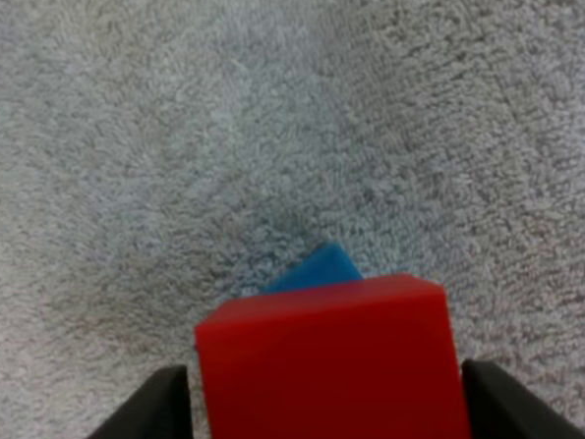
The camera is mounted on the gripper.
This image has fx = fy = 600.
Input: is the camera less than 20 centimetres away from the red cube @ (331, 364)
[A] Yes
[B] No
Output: [A] Yes
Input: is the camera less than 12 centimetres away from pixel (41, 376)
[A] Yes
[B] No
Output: [B] No
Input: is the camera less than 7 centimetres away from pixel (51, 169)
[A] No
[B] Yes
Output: [A] No
